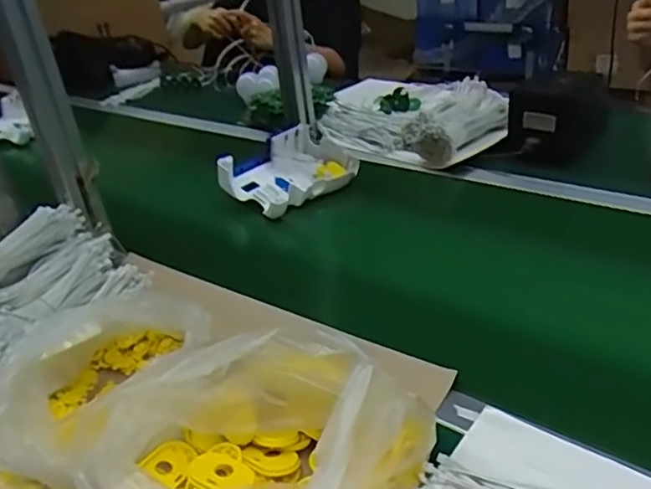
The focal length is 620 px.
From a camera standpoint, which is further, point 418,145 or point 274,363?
point 418,145

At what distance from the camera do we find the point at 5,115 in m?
1.437

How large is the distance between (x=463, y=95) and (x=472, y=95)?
0.019 meters

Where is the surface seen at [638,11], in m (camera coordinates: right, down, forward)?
(0.546, -0.406, 1.081)

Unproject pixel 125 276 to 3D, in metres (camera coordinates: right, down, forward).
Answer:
(-0.223, 0.036, 0.693)

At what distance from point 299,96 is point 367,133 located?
135 mm

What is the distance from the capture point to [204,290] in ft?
1.954

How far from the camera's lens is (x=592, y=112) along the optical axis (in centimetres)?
94.5

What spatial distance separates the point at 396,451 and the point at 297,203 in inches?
20.11

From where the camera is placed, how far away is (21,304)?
28.04 inches

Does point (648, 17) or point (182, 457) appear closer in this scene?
point (182, 457)

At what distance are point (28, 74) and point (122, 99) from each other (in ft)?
2.881

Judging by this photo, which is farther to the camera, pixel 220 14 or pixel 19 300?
pixel 220 14

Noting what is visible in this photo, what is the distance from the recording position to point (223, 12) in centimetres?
152.8

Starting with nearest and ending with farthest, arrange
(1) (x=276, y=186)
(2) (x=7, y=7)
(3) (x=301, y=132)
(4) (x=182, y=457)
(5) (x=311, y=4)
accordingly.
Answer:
(4) (x=182, y=457) → (2) (x=7, y=7) → (1) (x=276, y=186) → (3) (x=301, y=132) → (5) (x=311, y=4)

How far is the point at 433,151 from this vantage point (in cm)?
95.1

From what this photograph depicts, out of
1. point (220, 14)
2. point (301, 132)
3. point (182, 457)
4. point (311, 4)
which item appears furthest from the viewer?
point (311, 4)

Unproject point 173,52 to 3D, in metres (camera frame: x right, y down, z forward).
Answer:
(-0.503, -0.636, 2.053)

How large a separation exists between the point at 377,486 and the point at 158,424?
182 millimetres

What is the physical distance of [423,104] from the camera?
121.8 cm

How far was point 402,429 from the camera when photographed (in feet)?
1.465

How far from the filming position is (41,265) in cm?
76.9
